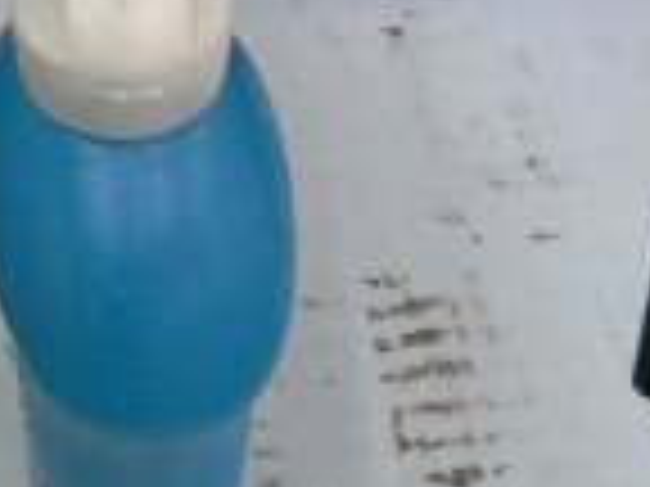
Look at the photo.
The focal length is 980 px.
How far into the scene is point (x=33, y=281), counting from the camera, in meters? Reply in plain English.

Roughly 0.146 metres.

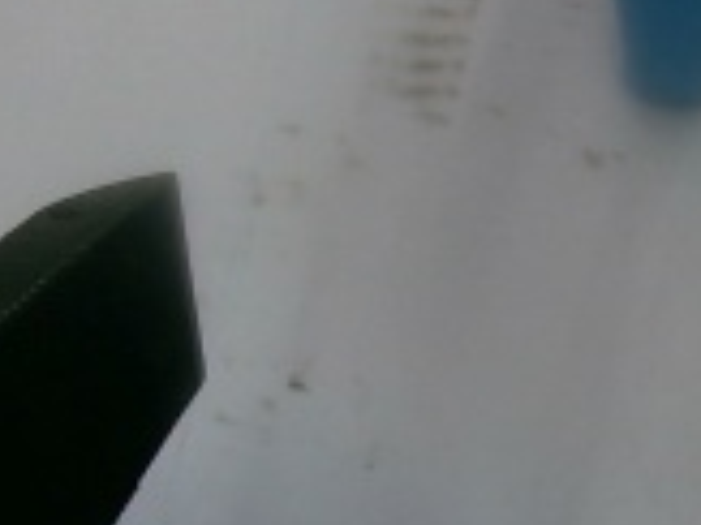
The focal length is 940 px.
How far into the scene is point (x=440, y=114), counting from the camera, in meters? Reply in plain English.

Roughly 0.376 metres.

